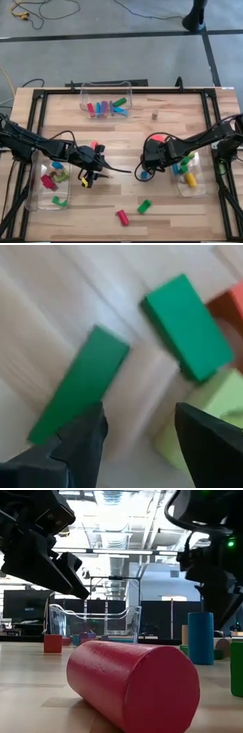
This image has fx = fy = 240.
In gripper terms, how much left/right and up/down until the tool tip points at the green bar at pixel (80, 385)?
left: 3.4 cm, up: 0.0 cm
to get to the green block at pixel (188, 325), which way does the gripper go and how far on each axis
right: 2.8 cm, up: 3.1 cm, forward: 4.7 cm
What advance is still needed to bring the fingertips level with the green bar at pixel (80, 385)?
2.8 cm
